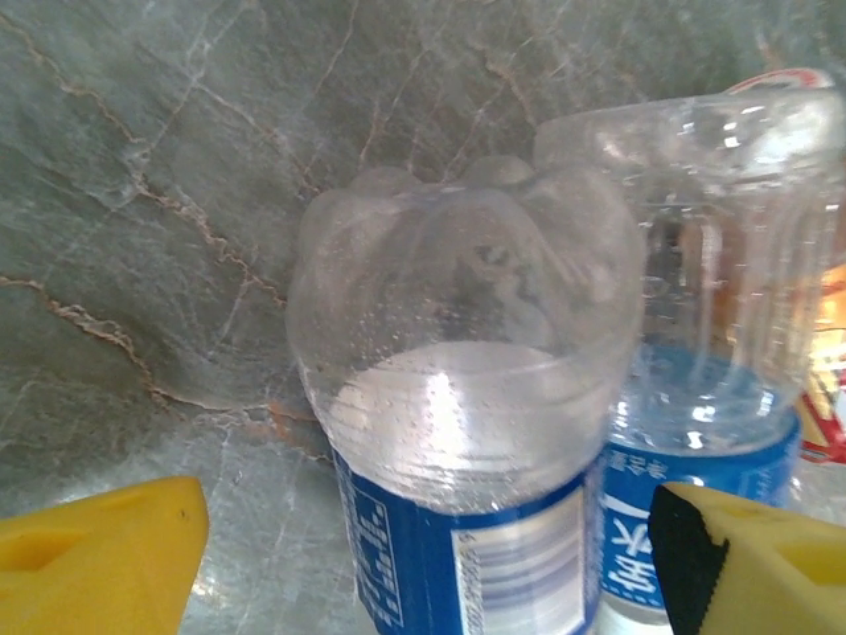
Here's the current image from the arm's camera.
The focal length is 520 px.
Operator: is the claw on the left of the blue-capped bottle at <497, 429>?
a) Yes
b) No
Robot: a)
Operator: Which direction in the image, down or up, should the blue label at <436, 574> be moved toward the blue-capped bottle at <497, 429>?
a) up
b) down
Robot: a)
